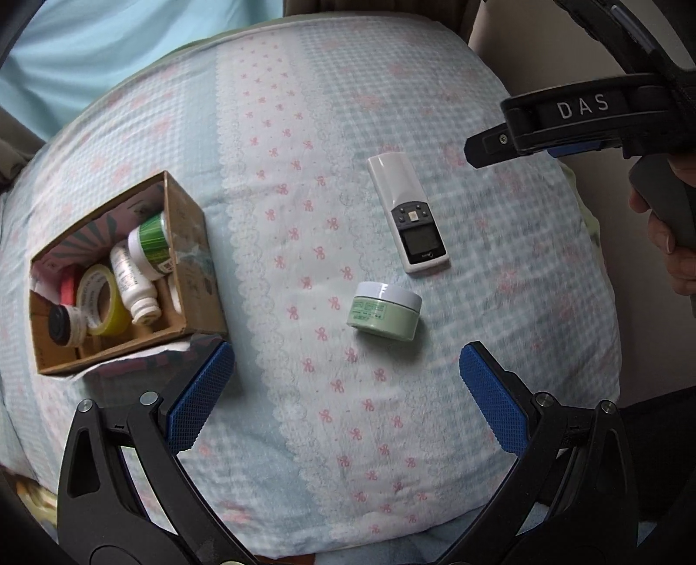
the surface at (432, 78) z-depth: 0.395 m
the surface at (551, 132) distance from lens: 0.072 m
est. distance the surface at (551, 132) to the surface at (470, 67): 0.543 m
